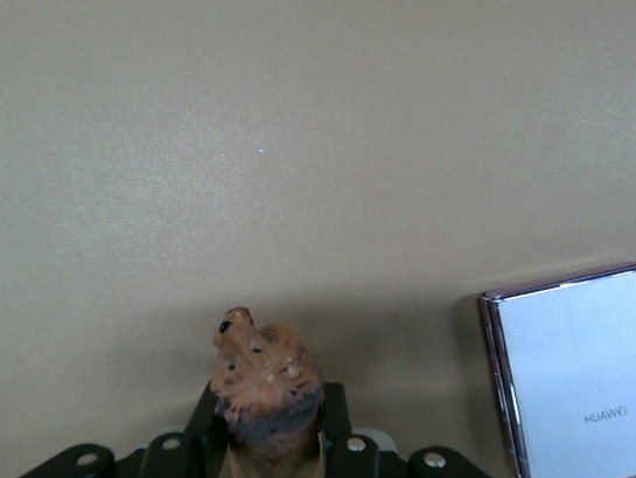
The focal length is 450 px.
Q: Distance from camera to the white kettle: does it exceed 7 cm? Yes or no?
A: Not in view
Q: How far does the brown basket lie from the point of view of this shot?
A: Brown basket not visible
Q: Point to the lion statue, then give the depth in centimeters.
A: x=264, y=380, 13.1 cm
Q: Find the difference in distance from the camera, the spot at x=413, y=347 versus the spot at x=257, y=375.
A: 6.3 cm
